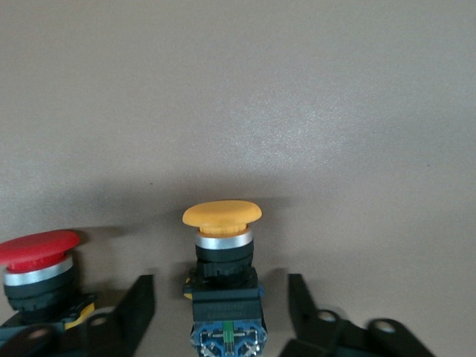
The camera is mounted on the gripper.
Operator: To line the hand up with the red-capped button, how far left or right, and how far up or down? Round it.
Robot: Roughly 9 cm left and 3 cm up.
